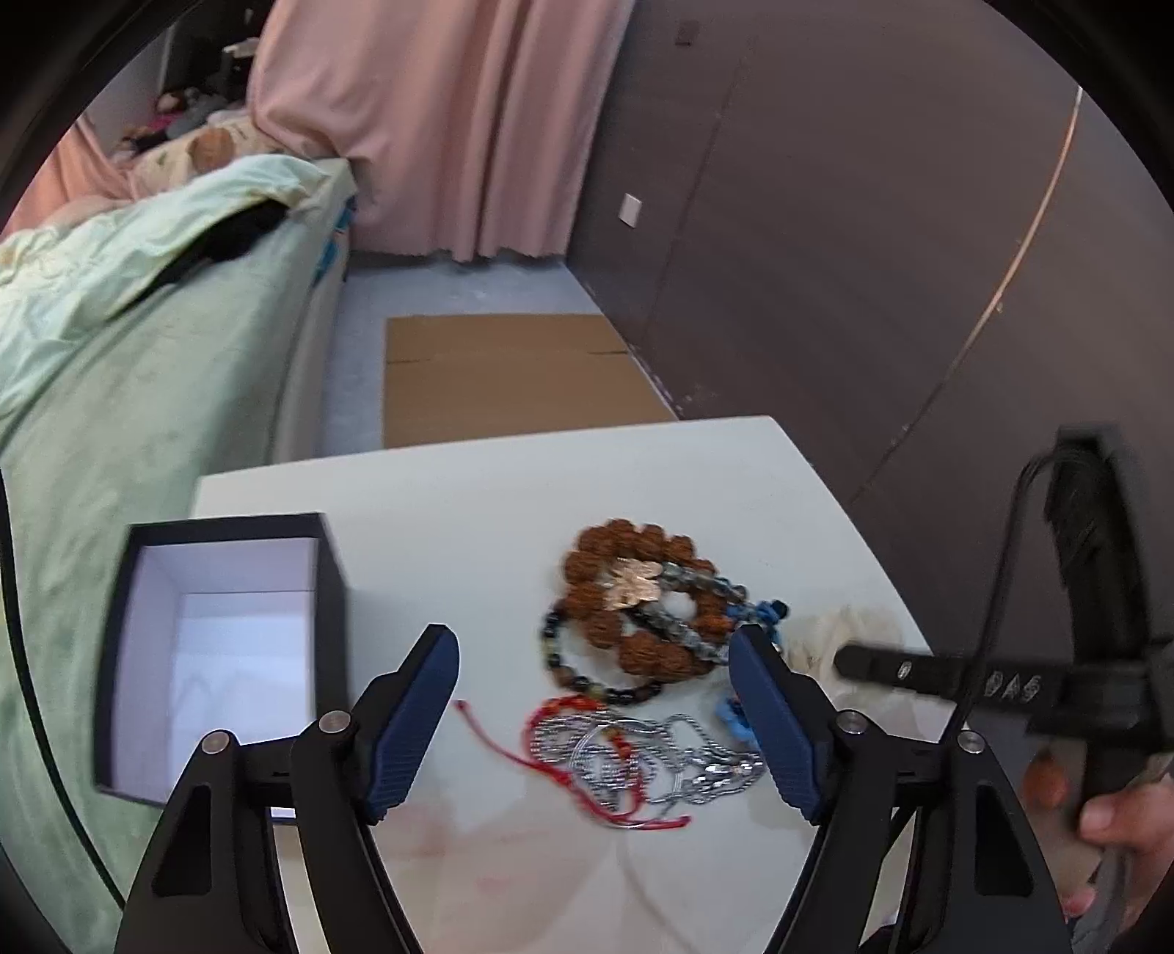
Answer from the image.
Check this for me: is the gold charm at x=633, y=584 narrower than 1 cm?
nope
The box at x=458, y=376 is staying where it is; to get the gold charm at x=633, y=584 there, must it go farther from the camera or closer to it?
farther
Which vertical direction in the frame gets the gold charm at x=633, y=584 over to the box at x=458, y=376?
up
